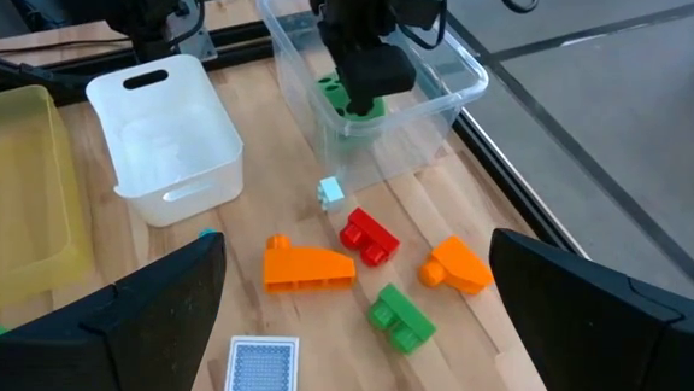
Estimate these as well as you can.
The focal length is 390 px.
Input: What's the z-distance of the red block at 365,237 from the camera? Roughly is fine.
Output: 44 centimetres.
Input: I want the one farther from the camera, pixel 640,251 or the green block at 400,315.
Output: Pixel 640,251.
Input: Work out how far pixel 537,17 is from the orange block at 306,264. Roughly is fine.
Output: 250 centimetres.
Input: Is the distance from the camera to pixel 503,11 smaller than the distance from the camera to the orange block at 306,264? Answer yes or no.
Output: No.
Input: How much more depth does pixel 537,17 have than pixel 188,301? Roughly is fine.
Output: 224 centimetres.
